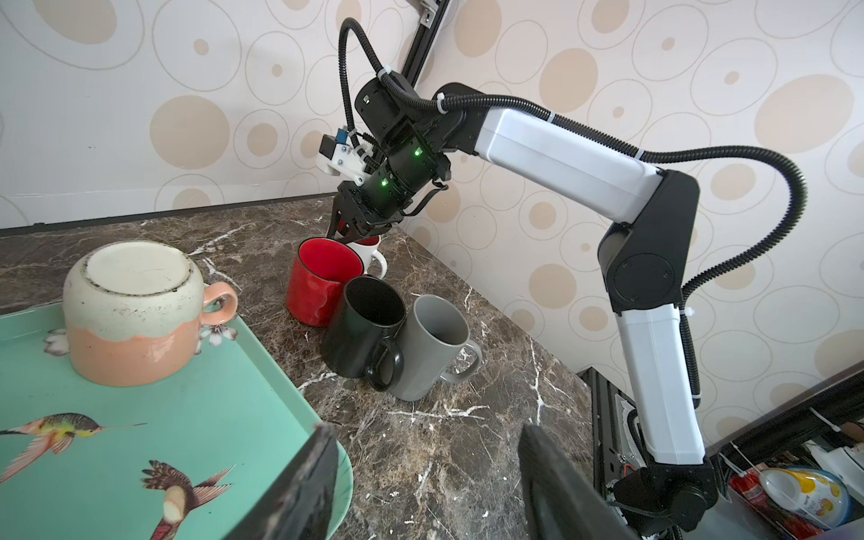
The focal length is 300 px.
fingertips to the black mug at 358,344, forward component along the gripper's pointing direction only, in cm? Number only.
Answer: 22.0
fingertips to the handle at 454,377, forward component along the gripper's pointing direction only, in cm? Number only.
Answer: 25.2
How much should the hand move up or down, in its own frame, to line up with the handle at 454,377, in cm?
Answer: 22.6 down
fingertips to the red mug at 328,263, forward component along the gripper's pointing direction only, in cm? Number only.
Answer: 34.2
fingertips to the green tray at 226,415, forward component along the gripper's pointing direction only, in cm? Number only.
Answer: 14.1
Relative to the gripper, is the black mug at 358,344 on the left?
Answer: yes
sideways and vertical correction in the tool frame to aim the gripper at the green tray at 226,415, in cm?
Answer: 19.0 left, then 15.7 down
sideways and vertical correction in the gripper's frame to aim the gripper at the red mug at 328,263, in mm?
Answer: 141 left, then 102 down
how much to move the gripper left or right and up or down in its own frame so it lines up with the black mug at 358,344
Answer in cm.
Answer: 7.8 left, then 14.2 down
